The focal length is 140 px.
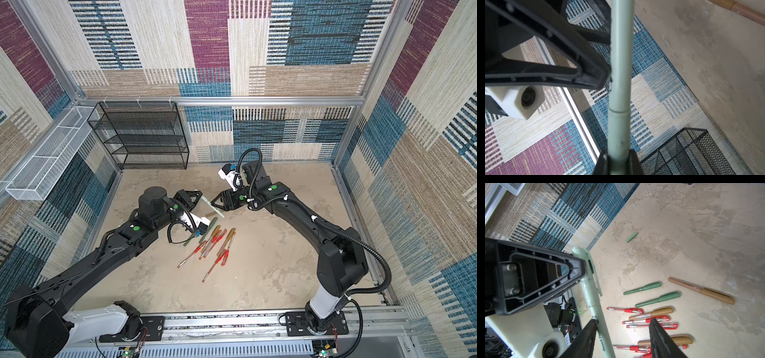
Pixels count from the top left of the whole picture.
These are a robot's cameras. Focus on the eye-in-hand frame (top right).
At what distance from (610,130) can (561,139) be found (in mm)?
499

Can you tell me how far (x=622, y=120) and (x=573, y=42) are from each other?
0.141 feet

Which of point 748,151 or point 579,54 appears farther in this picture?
point 748,151

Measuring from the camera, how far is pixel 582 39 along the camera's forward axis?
2.51 inches

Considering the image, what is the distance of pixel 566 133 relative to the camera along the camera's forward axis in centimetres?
50.9

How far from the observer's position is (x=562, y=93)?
1.682 feet

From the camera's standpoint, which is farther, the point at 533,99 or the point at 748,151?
the point at 748,151

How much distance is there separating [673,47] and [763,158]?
0.342m

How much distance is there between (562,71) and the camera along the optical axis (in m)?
0.073

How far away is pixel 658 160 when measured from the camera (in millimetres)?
500

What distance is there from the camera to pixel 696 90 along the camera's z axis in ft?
1.548

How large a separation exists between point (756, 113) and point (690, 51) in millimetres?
185

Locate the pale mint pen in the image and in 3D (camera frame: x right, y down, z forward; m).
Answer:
(620, 40), at (-0.002, -0.020, 0.064)

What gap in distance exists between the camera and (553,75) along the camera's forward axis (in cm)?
7.2

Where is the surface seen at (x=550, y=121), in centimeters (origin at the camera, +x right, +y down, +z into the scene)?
(-26.8, 11.1, 51.4)

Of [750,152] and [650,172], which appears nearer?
[750,152]

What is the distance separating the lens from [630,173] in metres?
0.073

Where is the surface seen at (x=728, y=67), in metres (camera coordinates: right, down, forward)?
(0.219, -0.041, 0.311)
